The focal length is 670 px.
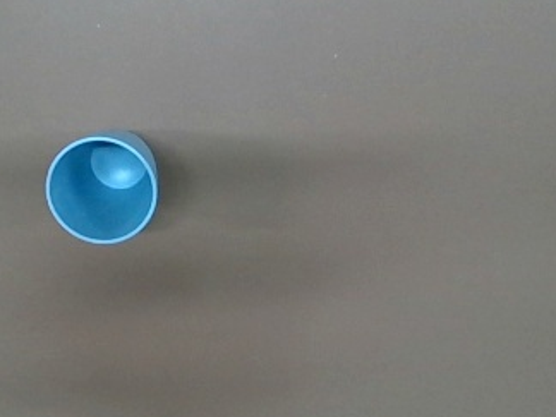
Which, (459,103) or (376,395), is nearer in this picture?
(459,103)

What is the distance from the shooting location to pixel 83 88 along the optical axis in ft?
1.769

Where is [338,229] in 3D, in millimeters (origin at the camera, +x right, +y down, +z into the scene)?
(53, 18, 601)

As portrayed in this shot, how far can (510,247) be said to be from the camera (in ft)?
2.052

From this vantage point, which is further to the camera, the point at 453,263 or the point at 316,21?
the point at 453,263

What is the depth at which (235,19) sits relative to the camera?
1.768 ft

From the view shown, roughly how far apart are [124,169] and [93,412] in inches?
9.63

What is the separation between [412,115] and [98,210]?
27.6 centimetres

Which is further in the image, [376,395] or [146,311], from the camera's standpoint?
[376,395]

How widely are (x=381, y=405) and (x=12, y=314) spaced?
361mm

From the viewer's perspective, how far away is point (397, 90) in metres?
0.572

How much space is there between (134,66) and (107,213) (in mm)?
124

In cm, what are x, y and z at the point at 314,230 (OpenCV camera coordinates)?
(3.1, 2.0, 59.9)

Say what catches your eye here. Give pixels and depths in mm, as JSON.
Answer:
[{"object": "blue cup", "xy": [103, 191], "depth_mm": 550}]

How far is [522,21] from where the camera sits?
0.568 meters

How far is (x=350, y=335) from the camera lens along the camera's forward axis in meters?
0.632

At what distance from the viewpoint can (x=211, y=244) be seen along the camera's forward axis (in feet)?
1.940

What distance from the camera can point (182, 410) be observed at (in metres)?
0.636
